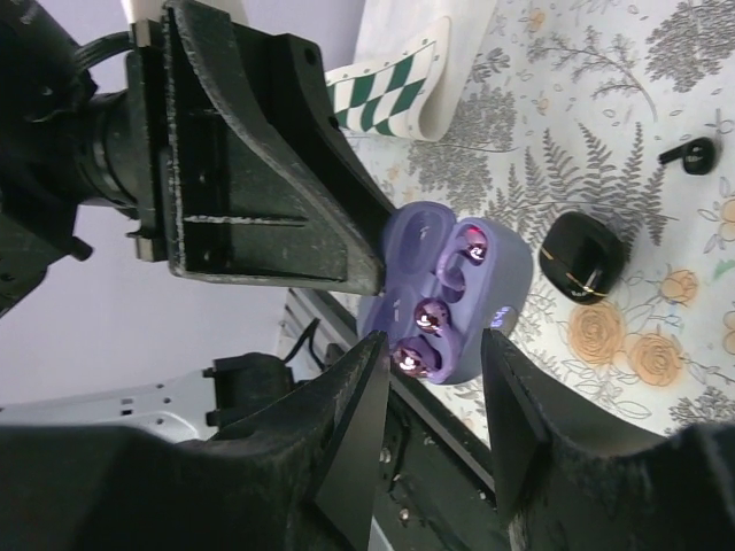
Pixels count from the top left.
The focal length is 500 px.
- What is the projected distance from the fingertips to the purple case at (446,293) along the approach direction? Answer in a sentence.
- Along where the gripper points, the separation between its tips and the purple case at (446,293) is 28mm.
